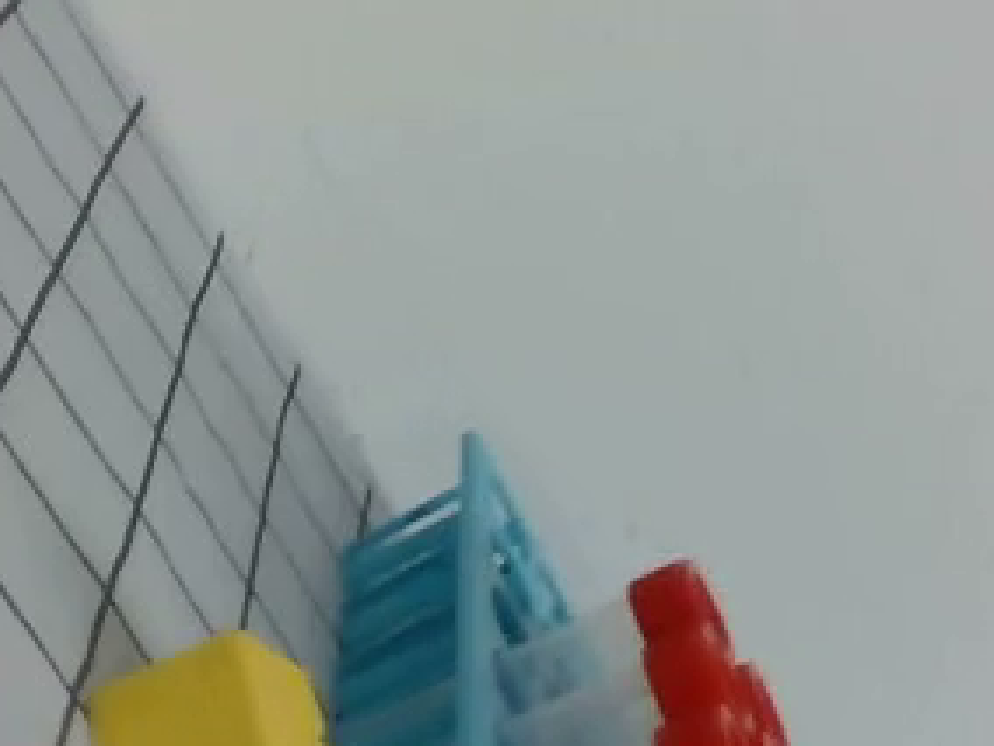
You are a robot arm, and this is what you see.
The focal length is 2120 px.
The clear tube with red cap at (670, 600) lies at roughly 52 cm from the camera.
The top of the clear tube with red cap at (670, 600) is 11 cm above the tabletop.
